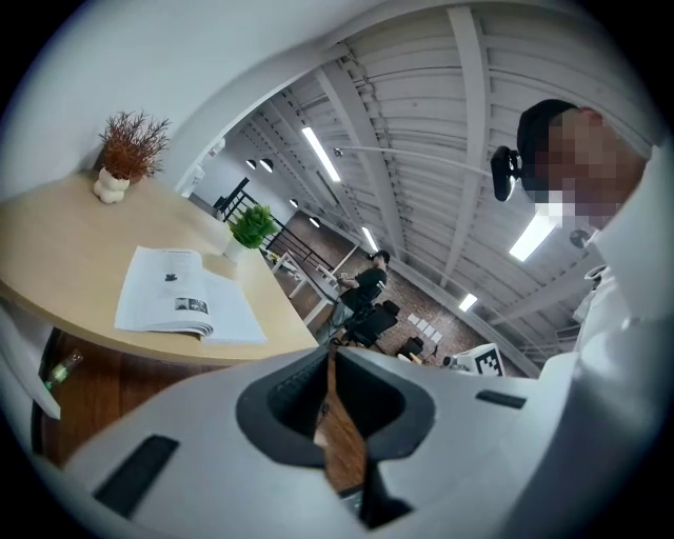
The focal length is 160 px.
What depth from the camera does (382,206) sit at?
2996 mm

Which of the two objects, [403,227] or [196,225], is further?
[403,227]

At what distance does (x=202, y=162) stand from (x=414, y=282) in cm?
522.5

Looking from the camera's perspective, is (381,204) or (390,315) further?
(381,204)

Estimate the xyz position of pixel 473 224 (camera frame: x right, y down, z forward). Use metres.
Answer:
(2.197, -0.706, 2.047)

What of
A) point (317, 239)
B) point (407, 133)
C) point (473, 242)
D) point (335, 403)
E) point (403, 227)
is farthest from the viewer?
point (317, 239)

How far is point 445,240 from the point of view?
2857mm

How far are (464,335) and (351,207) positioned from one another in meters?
4.950

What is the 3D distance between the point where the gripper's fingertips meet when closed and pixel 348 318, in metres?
1.739

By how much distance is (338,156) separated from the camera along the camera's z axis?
2252 mm

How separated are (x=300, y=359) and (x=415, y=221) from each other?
3.699 metres

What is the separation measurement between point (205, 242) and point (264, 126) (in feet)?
16.490

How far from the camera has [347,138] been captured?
8.017 feet

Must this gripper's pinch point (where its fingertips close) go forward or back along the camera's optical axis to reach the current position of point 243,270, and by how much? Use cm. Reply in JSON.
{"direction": "forward", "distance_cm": 56.6}

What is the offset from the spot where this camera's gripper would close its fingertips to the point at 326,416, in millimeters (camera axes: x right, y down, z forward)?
(-93, 1275, 1011)

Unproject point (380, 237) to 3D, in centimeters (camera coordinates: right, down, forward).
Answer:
(128.1, -90.8, 447.8)

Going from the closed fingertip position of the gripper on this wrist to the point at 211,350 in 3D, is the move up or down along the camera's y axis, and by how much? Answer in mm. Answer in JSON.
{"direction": "down", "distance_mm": 113}

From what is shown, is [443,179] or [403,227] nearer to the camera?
[443,179]

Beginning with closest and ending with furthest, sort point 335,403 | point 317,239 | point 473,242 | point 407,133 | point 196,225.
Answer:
1. point 196,225
2. point 335,403
3. point 407,133
4. point 473,242
5. point 317,239

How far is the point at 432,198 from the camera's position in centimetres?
232.6

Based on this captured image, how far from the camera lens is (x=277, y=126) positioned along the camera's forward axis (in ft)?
10.859

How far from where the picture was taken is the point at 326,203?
4611mm

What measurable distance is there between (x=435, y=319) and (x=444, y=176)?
3.745m

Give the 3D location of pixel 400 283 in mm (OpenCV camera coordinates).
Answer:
(1899, 449, 4509)

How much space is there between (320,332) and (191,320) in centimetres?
175.3

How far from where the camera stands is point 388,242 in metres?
4.470

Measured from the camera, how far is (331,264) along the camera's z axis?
4558 millimetres
